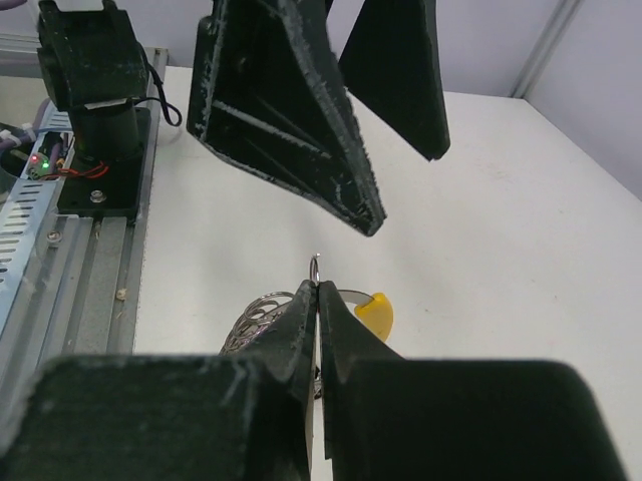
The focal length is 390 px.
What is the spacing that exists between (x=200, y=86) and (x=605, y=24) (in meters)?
0.81

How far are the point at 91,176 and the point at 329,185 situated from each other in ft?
1.14

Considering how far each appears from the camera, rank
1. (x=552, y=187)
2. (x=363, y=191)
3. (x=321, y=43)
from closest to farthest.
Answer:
(x=321, y=43), (x=363, y=191), (x=552, y=187)

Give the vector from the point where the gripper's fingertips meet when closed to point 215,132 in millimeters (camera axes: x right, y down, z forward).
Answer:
(-42, -62, 6)

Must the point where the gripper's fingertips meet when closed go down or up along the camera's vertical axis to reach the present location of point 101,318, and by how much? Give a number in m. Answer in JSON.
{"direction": "down", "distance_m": 0.042}

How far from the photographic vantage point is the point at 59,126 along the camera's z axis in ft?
1.50

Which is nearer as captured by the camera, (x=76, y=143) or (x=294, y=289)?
(x=294, y=289)

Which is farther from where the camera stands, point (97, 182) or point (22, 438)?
point (97, 182)

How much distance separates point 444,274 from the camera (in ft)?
1.33

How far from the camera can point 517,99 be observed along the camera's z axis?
2.612 feet

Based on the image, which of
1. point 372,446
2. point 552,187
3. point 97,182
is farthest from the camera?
point 552,187

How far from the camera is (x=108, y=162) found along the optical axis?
1.357ft

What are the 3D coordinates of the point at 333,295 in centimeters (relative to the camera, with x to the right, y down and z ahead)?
(0.4, 1.7, 12.6)

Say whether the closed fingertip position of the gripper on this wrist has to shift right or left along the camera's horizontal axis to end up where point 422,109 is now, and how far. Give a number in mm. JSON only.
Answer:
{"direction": "right", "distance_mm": 53}

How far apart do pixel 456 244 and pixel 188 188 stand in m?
0.31

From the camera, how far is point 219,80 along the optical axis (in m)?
0.14

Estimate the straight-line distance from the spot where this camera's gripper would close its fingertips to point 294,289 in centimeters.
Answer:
21.0

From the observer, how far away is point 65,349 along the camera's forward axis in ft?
0.93

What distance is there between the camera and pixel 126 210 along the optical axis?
0.38 meters

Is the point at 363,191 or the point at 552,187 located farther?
the point at 552,187

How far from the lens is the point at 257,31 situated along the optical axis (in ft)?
0.43

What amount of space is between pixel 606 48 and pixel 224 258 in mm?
735

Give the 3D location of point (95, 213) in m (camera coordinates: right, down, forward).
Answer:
(-0.220, -0.028, 0.375)

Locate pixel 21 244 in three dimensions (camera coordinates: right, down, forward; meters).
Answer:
(-0.264, 0.001, 0.339)

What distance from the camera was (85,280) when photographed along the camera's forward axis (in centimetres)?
32.7

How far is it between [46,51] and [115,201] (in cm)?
13.7

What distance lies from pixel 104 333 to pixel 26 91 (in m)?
0.48
